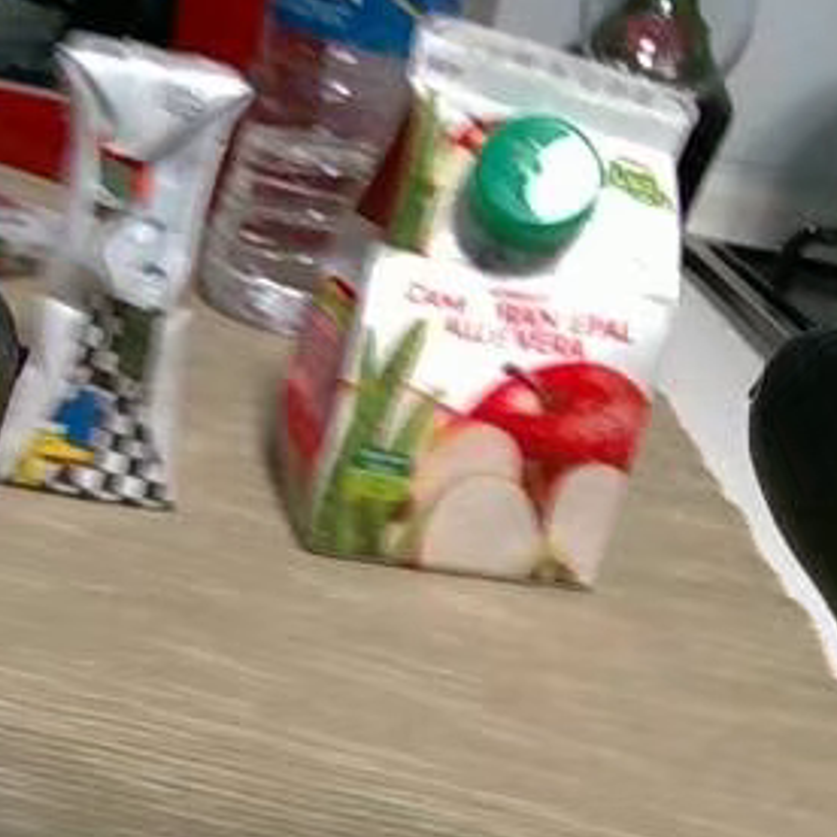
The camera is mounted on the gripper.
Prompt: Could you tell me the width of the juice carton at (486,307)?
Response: 8.0 centimeters

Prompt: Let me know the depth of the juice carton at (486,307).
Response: 26.7 centimeters

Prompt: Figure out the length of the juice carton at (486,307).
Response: 12.0 centimeters

